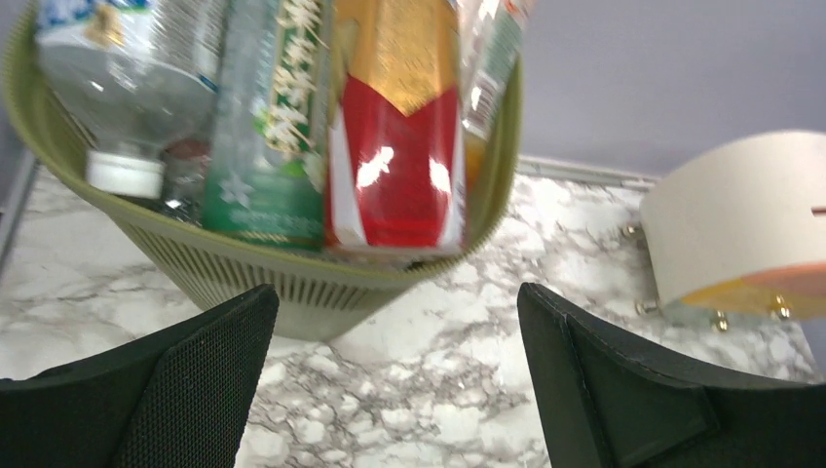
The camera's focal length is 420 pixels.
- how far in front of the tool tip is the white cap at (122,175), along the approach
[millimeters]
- 72 mm
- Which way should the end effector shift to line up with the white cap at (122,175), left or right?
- left
